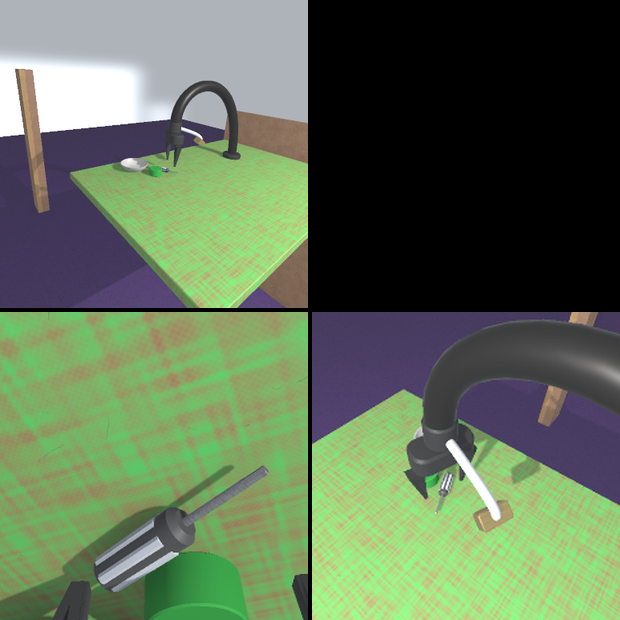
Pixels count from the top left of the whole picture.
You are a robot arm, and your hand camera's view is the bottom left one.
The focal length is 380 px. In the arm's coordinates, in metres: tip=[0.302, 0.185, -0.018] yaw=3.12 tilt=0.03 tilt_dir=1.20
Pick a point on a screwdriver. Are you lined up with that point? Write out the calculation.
Screwdriver: pixel (159, 539)
Going straight down, the gripper lands at: (183, 491)
Error right in the picture ≈ -0.011 m
Error up in the picture ≈ -0.011 m
Picture right, in the arm's axes = (cos(yaw), sin(yaw)) = (cos(3.12), sin(3.12)) = (-1.000, 0.022)
Picture up, in the arm's axes = (-sin(yaw), cos(yaw)) = (-0.022, -1.000)
Move = error right * picture right + error up * picture up = -0.011 * (-1.000, 0.022) + (-0.011) * (-0.022, -1.000) = (0.011, 0.011) m
Target = tip + move = (0.302, 0.185) + (0.011, 0.011) = (0.313, 0.196) m
Distance to move = sqrt(0.011^2 + 0.011^2) = 0.016 m
Lined up (within 0.02 m)? 0.016 < 0.02, so yes
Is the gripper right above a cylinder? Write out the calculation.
Cylinder: pixel (194, 604)
Going straight down, the gripper lands at: (183, 491)
Error right in the picture ≈ 0.004 m
Error up in the picture ≈ -0.043 m
Picture right, in the arm's axes = (cos(yaw), sin(yaw)) = (cos(3.12), sin(3.12)) = (-1.000, 0.022)
Picture up, in the arm's axes = (-sin(yaw), cos(yaw)) = (-0.022, -1.000)
Move = error right * picture right + error up * picture up = 0.004 * (-1.000, 0.022) + (-0.043) * (-0.022, -1.000) = (-0.003, 0.043) m
Target = tip + move = (0.302, 0.185) + (-0.003, 0.043) = (0.299, 0.228) m
Distance to move = sqrt((-0.003)^2 + 0.043^2) = 0.043 m
Lined up (within 0.02 m)? 0.043 >= 0.02, so no
